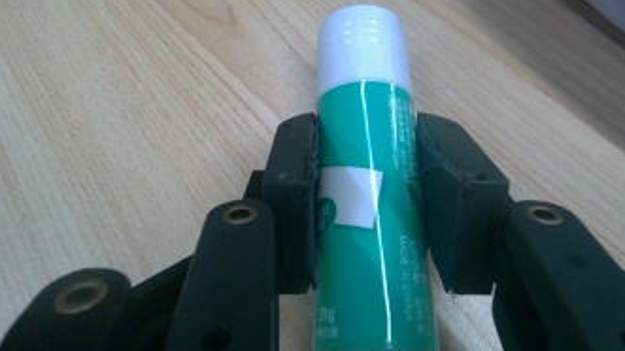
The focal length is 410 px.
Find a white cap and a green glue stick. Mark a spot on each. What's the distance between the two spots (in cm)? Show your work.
White cap: at (361, 34), depth: about 10.0 cm
Green glue stick: at (374, 316), depth: about 6.9 cm
Offset in the image plane: about 5.4 cm
Depth offset = 10.0 - 6.9 = 3.1 cm
Straight-line distance = sqrt(offset in the image plane^2 + depth offset^2) = sqrt(5.4^2 + 3.1^2) = 6.2 cm
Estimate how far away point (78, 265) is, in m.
0.101
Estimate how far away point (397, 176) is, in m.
0.082
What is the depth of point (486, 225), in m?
0.071
